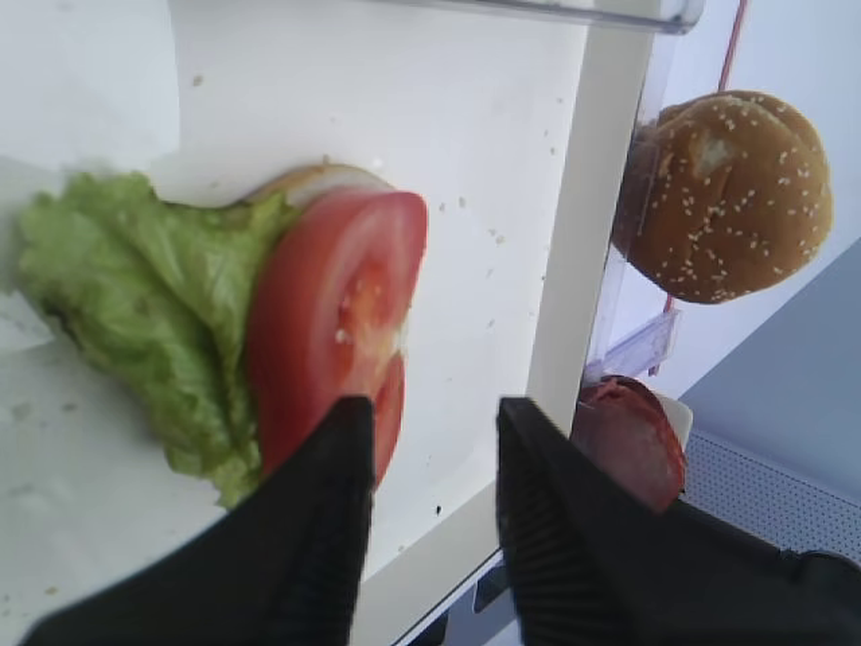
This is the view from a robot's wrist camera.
To center the lettuce leaf near [148, 279] on the tool axis, the gripper moves 6.0 centimetres to the left and 2.2 centimetres up.
The approach depth from the fingertips to the lettuce leaf near [148, 279] is about 2.7 centimetres.
